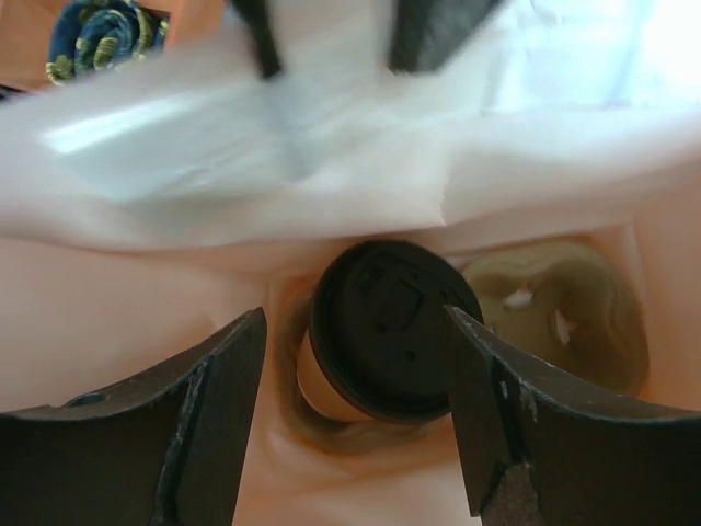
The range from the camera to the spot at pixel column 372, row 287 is 19.3cm.
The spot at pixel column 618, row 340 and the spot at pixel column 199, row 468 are 23.3cm apart.
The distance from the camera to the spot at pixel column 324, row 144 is 9.0cm.
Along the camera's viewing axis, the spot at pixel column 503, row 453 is 8.8cm out.
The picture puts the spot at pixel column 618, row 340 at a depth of 23.8cm.
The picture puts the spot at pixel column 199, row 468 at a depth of 8.8cm.
